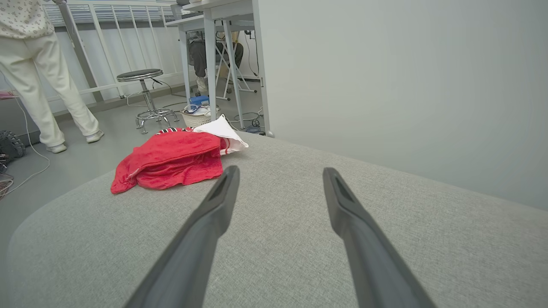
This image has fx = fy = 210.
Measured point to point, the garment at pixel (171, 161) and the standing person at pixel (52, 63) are 1.809 meters apart.
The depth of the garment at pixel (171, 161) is 0.372 meters.
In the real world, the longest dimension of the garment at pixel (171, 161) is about 0.199 meters.
